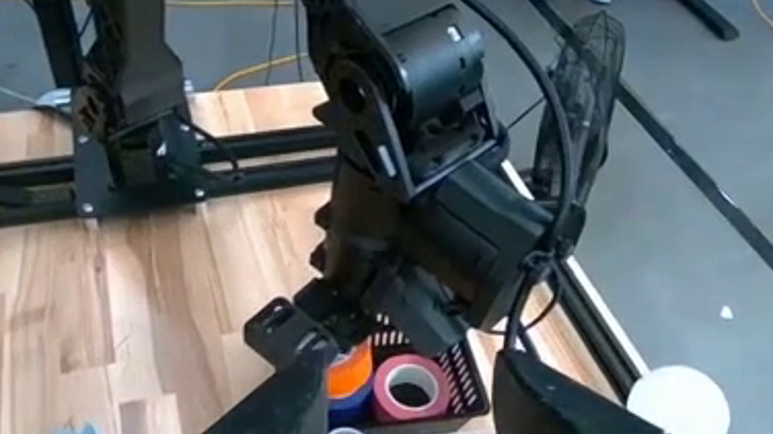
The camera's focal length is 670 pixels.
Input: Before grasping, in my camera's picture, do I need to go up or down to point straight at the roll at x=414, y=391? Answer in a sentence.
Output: Judging by the wrist camera, the tool tip reaches alignment with the roll at x=414, y=391 by moving down.
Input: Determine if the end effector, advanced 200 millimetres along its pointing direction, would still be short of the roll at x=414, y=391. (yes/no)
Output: yes
